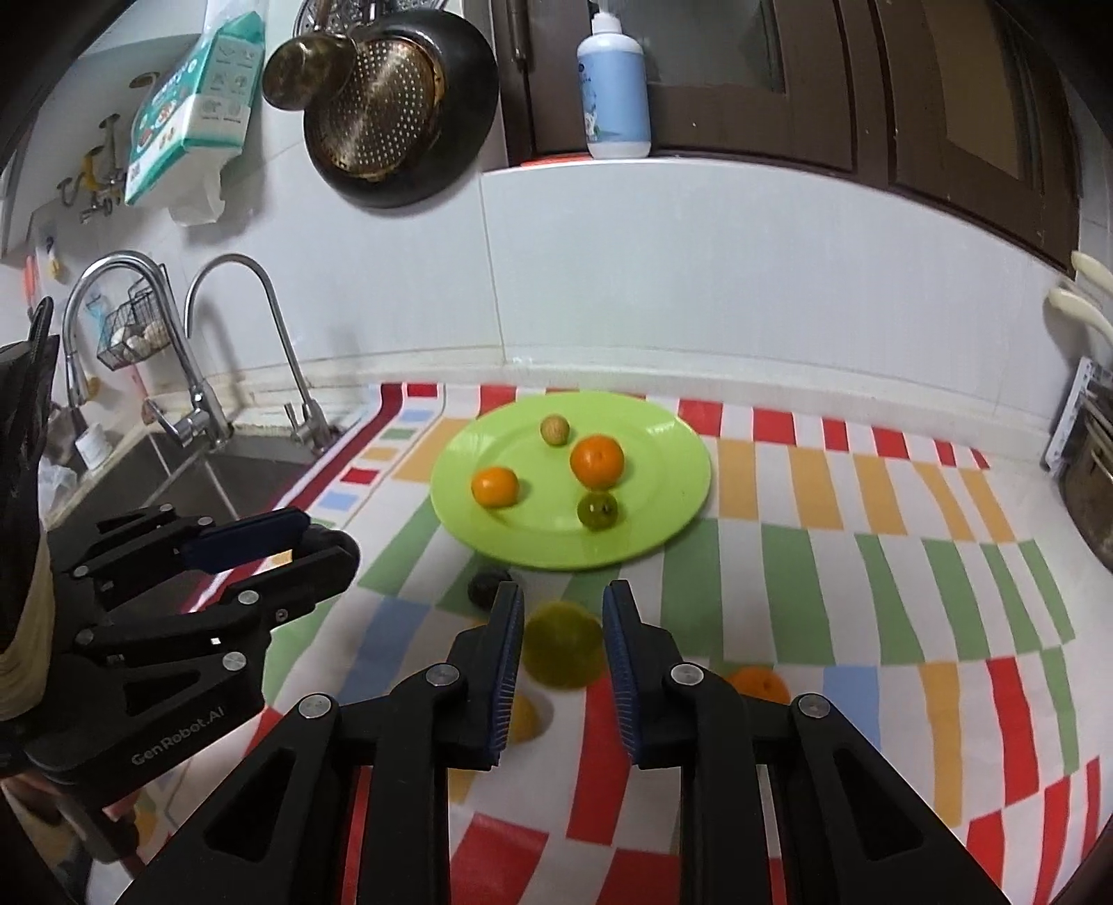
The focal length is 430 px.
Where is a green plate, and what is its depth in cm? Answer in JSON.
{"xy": [666, 479], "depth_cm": 31.9}
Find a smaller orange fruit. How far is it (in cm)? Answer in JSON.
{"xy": [492, 485], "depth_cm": 30.5}
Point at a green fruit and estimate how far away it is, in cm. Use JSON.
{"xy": [597, 510], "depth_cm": 27.8}
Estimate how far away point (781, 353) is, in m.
0.36
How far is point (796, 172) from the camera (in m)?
0.26
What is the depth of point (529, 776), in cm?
17.0
